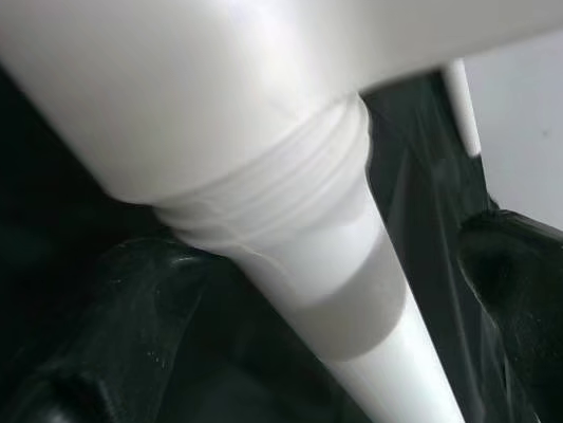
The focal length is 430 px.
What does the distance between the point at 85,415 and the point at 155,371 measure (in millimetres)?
16

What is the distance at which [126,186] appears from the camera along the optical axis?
0.068m

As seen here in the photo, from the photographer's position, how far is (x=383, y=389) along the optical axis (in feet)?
0.386

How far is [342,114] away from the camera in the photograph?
6.9 centimetres

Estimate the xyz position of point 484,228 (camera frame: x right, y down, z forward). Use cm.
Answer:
(4.1, 0.4, 8.6)

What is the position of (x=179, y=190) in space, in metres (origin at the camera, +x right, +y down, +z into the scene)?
(-0.015, -0.003, 0.065)

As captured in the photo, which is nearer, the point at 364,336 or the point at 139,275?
the point at 139,275

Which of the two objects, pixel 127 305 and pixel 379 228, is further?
pixel 379 228

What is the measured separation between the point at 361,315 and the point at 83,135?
0.067 metres

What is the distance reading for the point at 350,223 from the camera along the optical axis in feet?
0.263

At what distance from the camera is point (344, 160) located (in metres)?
0.071

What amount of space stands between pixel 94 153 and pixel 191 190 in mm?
16

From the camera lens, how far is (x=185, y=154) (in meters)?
0.061

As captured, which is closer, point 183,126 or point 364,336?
point 183,126

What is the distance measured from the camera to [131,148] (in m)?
0.062

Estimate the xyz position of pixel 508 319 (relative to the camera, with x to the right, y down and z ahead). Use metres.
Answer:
(0.041, 0.020, 0.076)

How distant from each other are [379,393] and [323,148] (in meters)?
0.083

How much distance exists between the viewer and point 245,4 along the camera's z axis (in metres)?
0.055

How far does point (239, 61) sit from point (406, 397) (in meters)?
0.107

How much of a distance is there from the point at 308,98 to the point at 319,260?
0.102 ft

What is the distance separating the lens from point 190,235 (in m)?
0.074
